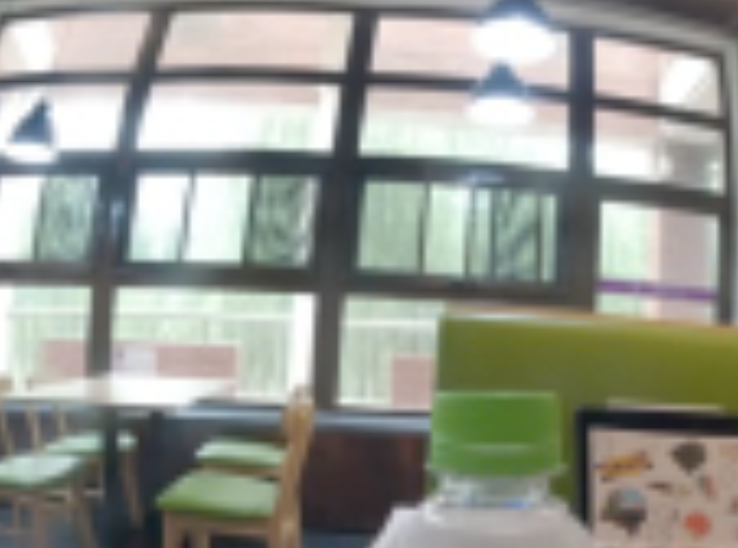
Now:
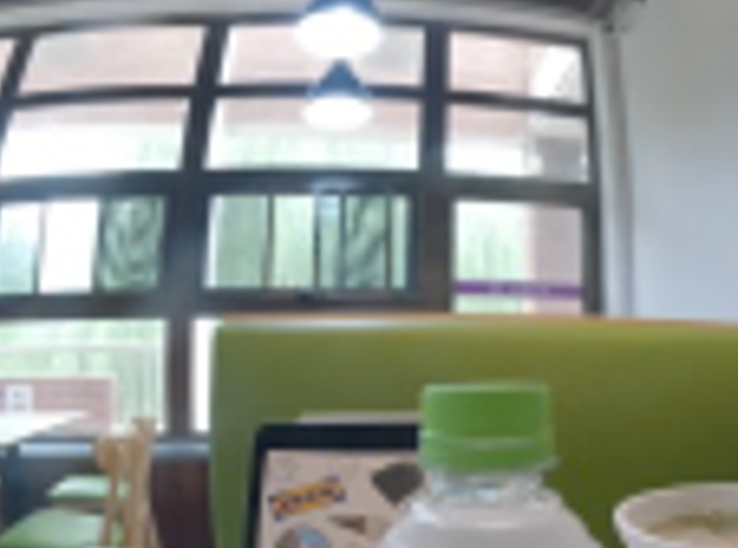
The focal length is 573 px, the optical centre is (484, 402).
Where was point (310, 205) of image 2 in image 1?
[464, 196]
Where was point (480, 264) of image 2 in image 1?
[622, 264]
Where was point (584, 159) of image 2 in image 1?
[721, 170]
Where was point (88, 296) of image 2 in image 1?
[236, 268]
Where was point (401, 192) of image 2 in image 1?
[551, 190]
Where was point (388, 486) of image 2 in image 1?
[681, 460]
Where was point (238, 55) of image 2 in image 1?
[388, 45]
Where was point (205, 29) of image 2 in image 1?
[354, 17]
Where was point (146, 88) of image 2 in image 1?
[296, 71]
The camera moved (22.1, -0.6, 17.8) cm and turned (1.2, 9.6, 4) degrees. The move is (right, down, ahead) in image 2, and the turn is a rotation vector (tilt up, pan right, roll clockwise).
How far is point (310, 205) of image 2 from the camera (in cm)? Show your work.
In image 1: (464, 196)
Lens distortion: too large to triangulate
Estimated depth ≈ 279.9 cm
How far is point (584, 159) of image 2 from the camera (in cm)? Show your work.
In image 1: (721, 170)
Lens distortion: too large to triangulate
Estimated depth ≈ 318.7 cm
